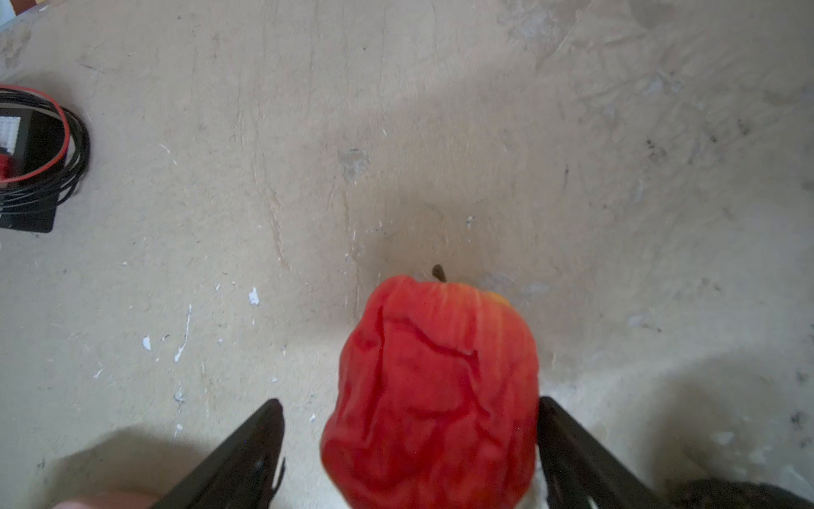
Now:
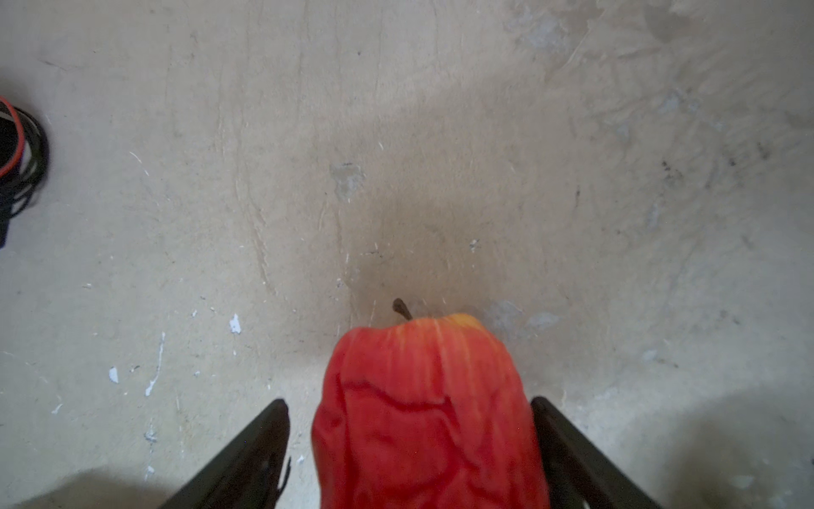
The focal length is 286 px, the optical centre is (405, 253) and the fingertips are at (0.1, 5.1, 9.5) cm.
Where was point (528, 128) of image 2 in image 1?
[520, 113]
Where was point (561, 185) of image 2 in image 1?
[551, 164]
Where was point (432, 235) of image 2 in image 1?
[431, 212]
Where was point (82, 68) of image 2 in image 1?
[118, 70]
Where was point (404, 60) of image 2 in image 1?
[405, 54]
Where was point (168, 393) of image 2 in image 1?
[195, 359]
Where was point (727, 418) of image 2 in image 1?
[708, 379]
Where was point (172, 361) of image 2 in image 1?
[198, 330]
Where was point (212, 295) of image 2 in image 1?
[233, 271]
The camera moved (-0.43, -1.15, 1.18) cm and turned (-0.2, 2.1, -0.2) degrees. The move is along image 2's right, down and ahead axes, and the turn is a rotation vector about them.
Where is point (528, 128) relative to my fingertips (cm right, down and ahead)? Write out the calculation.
Match in image 1: (520, 113)
Lens distortion: small
Without the rotation = (520, 113) rotated by (0.2, -2.1, 0.2) degrees = (509, 114)
Disparity in x = 509 − 528 = -19 px
Pixels from centre = 509 − 405 = 104 px
Depth = (focal length × move right − pixels from centre × move ahead) / disparity = (286 × (-0.43) − 104 × 1.18) / (-19) = (-122.98 − 122.72) / (-19) = -245.7 / (-19) = 12.9 cm
Right of the camera ≈ 5.6 cm
Down from the camera ≈ -5.3 cm
Offset = (right, down, depth) − fingertips = (5.6, -5.3, 12.9) − (0.1, 5.1, 9.5) = (5.5, -10.4, 3.4) cm
Between the fingers? no
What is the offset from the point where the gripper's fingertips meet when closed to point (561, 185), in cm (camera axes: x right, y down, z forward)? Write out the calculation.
Match in image 1: (551, 164)
Lens distortion: small
Without the rotation = (551, 164) rotated by (0.2, -2.1, 0.2) degrees = (538, 165)
Disparity in x = 538 − 561 = -23 px
Pixels from centre = 538 − 405 = 133 px
Depth = (focal length × move right − pixels from centre × move ahead) / disparity = (286 × (-0.43) − 133 × 1.18) / (-23) = (-122.98 − 156.94) / (-23) = -279.92 / (-23) = 12.2 cm
Right of the camera ≈ 6.7 cm
Down from the camera ≈ -2.7 cm
Offset = (right, down, depth) − fingertips = (6.7, -2.7, 12.2) − (0.1, 5.1, 9.5) = (6.6, -7.8, 2.7) cm
Between the fingers? no
